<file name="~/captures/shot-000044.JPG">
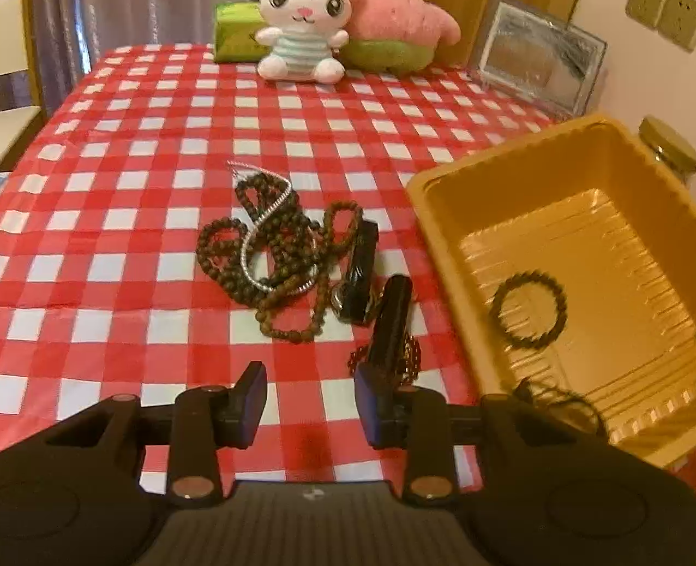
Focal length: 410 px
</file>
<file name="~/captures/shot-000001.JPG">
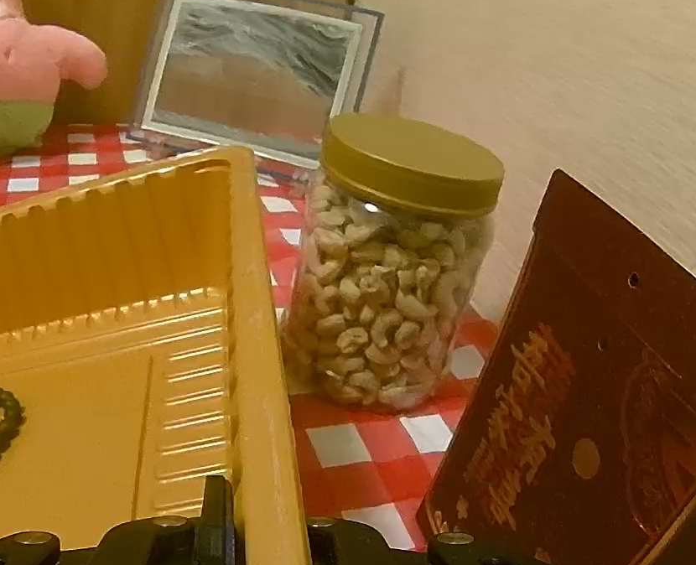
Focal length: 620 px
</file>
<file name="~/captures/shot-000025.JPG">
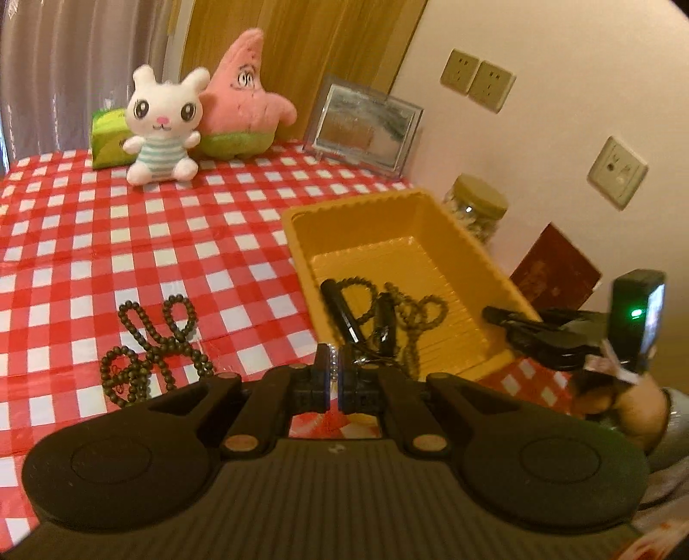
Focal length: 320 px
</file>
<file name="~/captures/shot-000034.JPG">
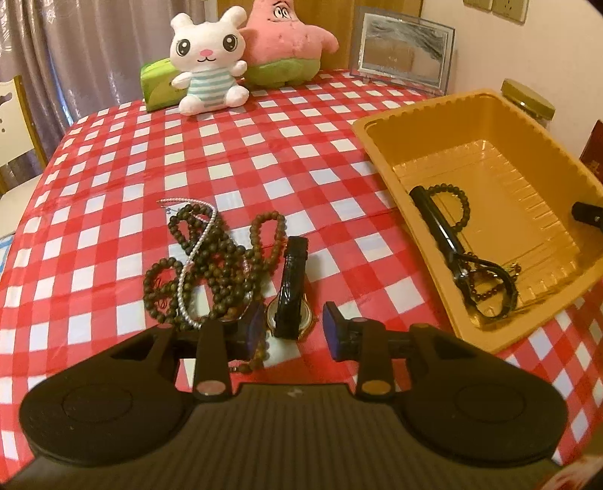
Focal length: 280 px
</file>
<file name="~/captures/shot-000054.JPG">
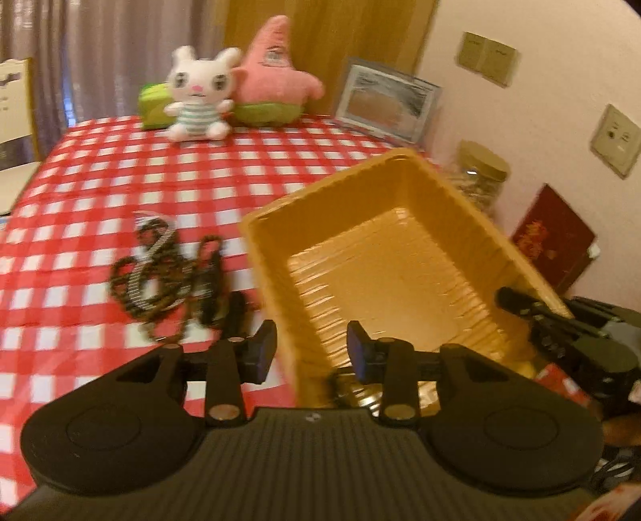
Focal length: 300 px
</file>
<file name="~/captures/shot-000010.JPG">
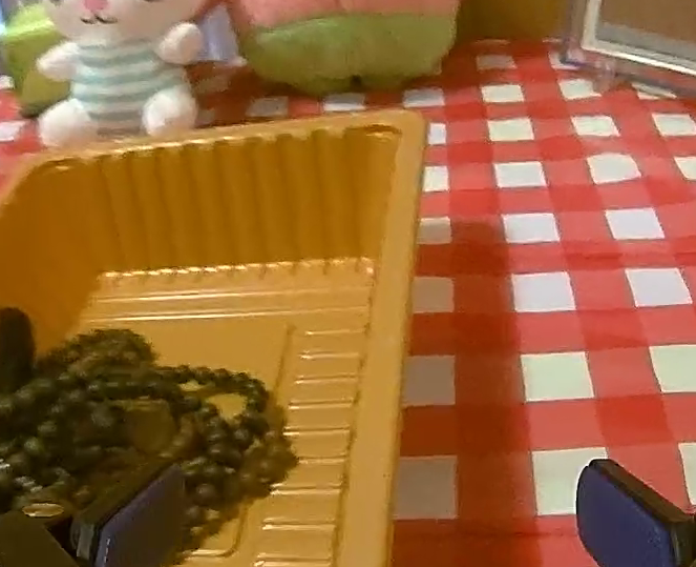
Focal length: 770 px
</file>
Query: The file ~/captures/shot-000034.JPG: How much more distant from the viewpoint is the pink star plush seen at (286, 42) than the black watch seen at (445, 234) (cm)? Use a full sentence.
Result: Taking the black watch seen at (445, 234) as the reference, the pink star plush seen at (286, 42) is farther away by 16.8 cm.
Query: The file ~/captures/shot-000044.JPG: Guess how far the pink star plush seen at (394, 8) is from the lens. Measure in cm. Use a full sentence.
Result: The distance between the lens and the pink star plush seen at (394, 8) is 47.0 cm.
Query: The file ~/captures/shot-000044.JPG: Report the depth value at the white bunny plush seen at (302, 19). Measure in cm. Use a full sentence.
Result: Measured from the camera, the white bunny plush seen at (302, 19) is 42.9 cm away.
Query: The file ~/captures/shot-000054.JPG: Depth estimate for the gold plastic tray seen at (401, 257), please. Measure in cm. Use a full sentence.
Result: The gold plastic tray seen at (401, 257) has a depth from the camera of 31.0 cm.
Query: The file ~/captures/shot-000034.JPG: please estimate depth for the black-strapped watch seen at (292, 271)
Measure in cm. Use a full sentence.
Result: Measured from the camera, the black-strapped watch seen at (292, 271) is 18.9 cm away.
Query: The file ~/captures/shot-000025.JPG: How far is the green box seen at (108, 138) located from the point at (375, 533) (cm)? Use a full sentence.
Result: The Euclidean distance from the green box seen at (108, 138) to the point at (375, 533) measures 55.2 cm.
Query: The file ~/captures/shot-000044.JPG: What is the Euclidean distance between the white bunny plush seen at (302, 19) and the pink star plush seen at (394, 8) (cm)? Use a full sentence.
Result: The distance from the white bunny plush seen at (302, 19) to the pink star plush seen at (394, 8) is 14.0 cm.
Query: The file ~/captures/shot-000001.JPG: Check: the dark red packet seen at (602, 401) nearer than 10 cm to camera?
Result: No
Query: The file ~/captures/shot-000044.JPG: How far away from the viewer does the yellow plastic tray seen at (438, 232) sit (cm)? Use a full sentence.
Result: The yellow plastic tray seen at (438, 232) has a depth from the camera of 26.8 cm.
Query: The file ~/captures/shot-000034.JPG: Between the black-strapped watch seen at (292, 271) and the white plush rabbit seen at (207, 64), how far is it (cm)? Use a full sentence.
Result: The direct distance between the white plush rabbit seen at (207, 64) and the black-strapped watch seen at (292, 271) works out to 34.9 cm.
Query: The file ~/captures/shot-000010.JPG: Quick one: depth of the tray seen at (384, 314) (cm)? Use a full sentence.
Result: Seen from the camera, the tray seen at (384, 314) lies at a depth of 23.3 cm.
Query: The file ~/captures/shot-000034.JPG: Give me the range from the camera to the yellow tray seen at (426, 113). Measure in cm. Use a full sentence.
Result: In camera coordinates, the yellow tray seen at (426, 113) has a depth of 27.9 cm.
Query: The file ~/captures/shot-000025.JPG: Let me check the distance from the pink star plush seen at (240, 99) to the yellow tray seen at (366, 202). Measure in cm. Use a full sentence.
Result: The distance separating the pink star plush seen at (240, 99) and the yellow tray seen at (366, 202) is roughly 27.7 cm.
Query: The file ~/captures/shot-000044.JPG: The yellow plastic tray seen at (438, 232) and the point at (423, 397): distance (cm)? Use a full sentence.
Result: A straight line from the yellow plastic tray seen at (438, 232) to the point at (423, 397) would be 18.6 cm long.
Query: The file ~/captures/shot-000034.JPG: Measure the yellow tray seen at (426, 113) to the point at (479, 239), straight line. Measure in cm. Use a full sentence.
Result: The distance from the yellow tray seen at (426, 113) to the point at (479, 239) is 15.7 cm.
